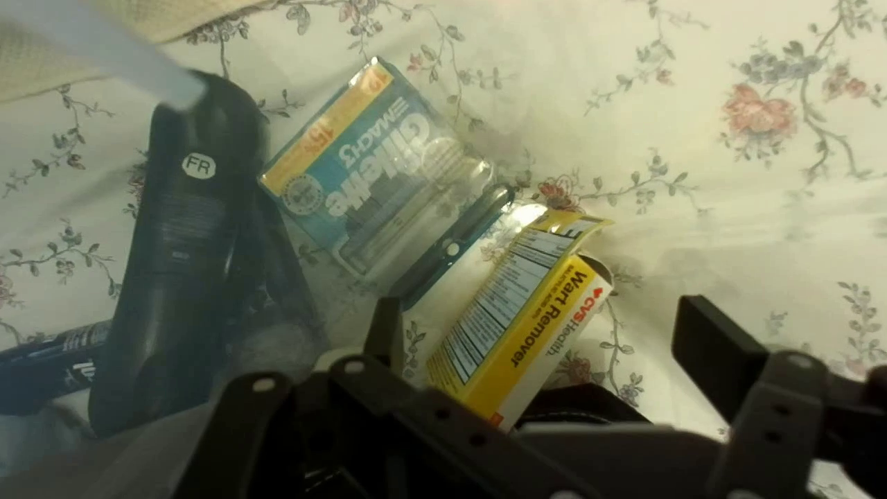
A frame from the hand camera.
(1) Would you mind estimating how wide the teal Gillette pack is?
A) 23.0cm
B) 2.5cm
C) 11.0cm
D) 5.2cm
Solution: C
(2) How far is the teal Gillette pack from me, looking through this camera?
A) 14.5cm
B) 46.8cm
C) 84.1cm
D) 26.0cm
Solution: D
